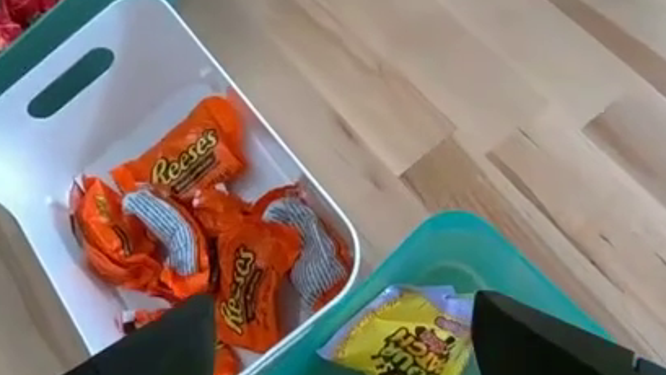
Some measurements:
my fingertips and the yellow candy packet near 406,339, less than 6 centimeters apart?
No.
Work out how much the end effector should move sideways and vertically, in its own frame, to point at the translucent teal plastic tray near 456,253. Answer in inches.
2.6 inches right, 2.0 inches down.
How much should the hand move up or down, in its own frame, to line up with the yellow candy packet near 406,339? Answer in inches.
3.1 inches down.
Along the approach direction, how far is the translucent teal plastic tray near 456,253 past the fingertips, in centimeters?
14.4 centimeters.
